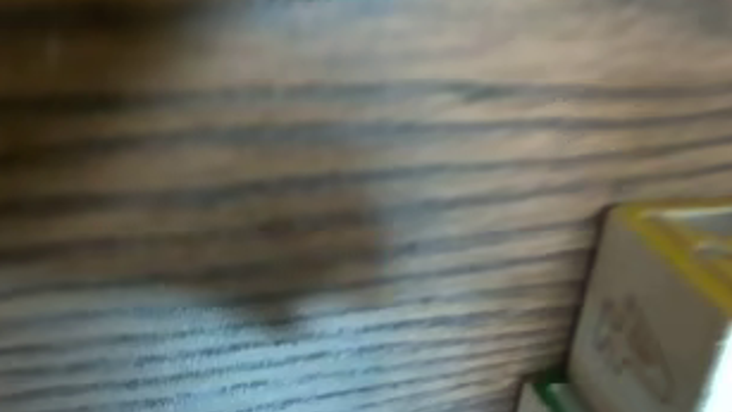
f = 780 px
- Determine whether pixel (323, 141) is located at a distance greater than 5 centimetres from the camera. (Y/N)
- Y
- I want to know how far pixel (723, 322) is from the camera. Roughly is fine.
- 9 centimetres
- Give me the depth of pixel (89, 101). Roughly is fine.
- 9 centimetres
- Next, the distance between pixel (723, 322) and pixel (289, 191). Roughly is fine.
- 5 centimetres
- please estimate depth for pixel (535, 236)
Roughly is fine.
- 11 centimetres
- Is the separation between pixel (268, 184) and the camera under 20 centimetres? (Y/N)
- Y
